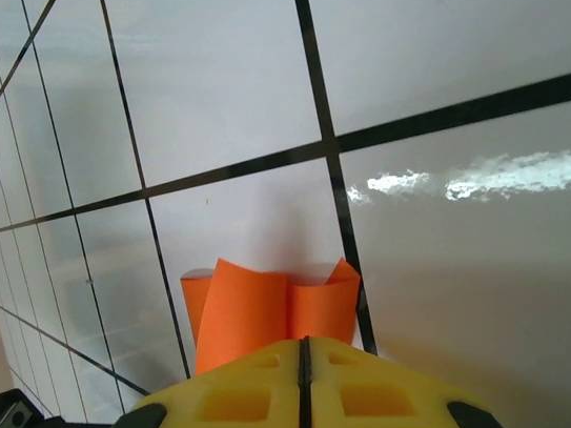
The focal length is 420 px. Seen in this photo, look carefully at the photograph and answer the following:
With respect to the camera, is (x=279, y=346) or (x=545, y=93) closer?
(x=545, y=93)

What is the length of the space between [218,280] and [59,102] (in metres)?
0.163

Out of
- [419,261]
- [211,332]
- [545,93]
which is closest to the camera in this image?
[545,93]

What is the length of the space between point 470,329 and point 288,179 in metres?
0.054

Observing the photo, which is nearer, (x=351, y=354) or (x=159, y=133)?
(x=351, y=354)

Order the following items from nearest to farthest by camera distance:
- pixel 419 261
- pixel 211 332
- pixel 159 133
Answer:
1. pixel 419 261
2. pixel 211 332
3. pixel 159 133

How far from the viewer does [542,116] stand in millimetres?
62

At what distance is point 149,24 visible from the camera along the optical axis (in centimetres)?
13.8

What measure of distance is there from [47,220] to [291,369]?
0.273 metres

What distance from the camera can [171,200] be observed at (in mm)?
153

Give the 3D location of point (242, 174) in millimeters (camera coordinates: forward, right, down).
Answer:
(119, -12, -11)

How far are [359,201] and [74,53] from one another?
168 mm

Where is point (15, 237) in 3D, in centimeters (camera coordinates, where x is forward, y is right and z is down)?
(38.9, -25.1, 2.1)

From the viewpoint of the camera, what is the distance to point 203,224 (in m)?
0.140

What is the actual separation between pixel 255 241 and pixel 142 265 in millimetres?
85

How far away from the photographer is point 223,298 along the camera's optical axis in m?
0.117

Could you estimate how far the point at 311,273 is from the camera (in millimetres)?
107

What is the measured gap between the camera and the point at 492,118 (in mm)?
67

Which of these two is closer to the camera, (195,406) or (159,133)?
(195,406)

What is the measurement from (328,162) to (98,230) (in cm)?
16.4

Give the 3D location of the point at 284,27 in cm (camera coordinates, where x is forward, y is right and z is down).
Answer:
(9.5, 0.0, -4.3)

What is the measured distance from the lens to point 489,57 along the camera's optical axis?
6.5 centimetres

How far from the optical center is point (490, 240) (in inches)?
2.81
